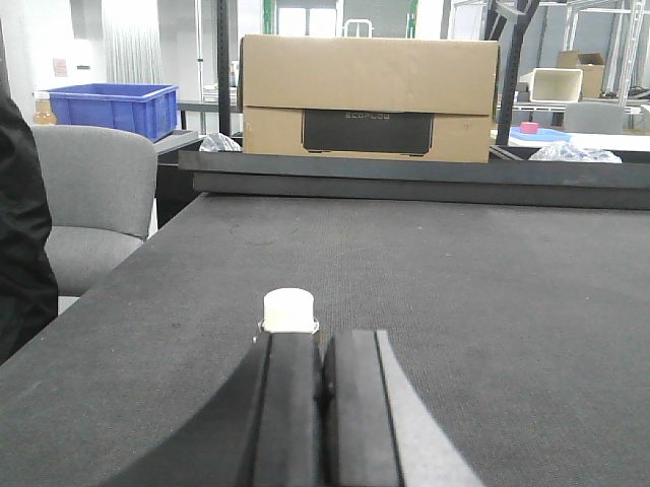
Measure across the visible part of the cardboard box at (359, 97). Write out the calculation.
True size ≈ 48.0 cm
Endpoints: (243, 93), (493, 102)
Apparent size = √((493 − 243)² + (102 − 93)²) = 250 px
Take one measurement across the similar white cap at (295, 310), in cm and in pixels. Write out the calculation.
True size ≈ 3.9 cm
Endpoints: (263, 309), (313, 311)
Apparent size = √((313 − 263)² + (311 − 309)²) = 50 px
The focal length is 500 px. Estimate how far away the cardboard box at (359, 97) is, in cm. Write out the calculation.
Depth = focal length × true size / apparent size = 500 × 48.0 / 250 = 96.0 cm
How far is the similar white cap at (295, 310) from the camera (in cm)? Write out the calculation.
Depth = focal length × true size / apparent size = 500 × 3.9 / 50 = 39.0 cm
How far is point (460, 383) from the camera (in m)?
0.385
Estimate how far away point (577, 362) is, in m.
0.418
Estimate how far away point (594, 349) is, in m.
0.439
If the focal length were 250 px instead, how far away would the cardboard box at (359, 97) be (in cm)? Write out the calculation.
Depth = focal length × true size / apparent size = 250 × 48.0 / 250 = 48.0 cm
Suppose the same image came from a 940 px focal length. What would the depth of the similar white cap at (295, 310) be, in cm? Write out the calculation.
Depth = focal length × true size / apparent size = 940 × 3.9 / 50 = 73.3 cm
